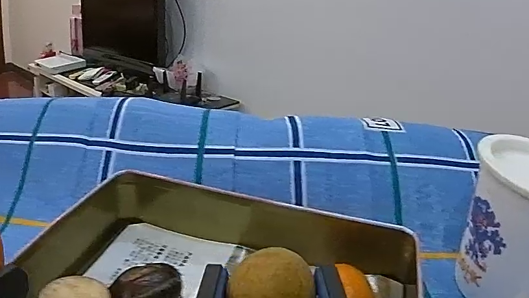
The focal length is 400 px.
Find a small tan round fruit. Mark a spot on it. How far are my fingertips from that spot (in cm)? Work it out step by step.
Where the fingertips would meet: pixel (270, 283), depth: about 12.9 cm
Small tan round fruit: pixel (271, 293), depth: about 10.5 cm
Ahead = object depth - fingertip depth = 10.5 - 12.9 = -2.4 cm
Right of the fingertips: about 0.0 cm
Down from the fingertips: about -0.4 cm
Total distance = sqrt(ahead^2 + right^2 + down^2) = sqrt((-2.4)^2 + 0.0^2 + (-0.4)^2) = 2.4 cm
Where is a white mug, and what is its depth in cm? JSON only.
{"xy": [523, 247], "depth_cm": 19.1}
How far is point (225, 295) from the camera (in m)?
0.111
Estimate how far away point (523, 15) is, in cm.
86.1
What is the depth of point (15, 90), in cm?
315.8
